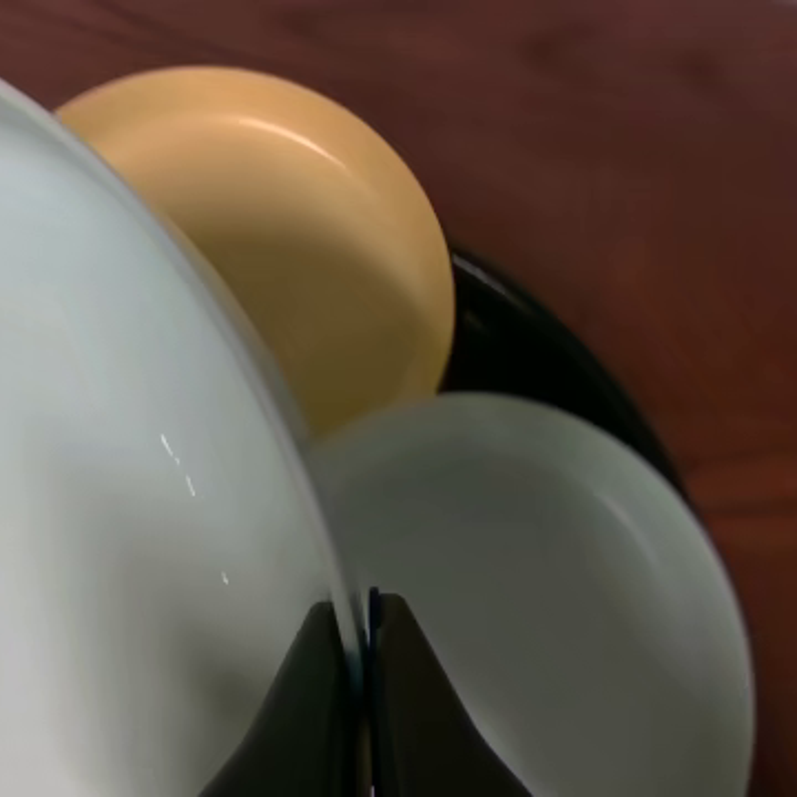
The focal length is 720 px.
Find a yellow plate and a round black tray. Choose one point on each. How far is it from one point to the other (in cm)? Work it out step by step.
Yellow plate: at (284, 187), depth: about 30.0 cm
Round black tray: at (519, 357), depth: about 30.5 cm
Offset in the image plane: about 12.2 cm
Depth offset = 30.5 - 30.0 = 0.5 cm
Total distance = sqrt(offset in the image plane^2 + depth offset^2) = sqrt(12.2^2 + 0.5^2) = 12.2 cm
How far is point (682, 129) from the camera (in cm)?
38.4
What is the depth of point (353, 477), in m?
0.264
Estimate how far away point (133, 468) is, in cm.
12.7
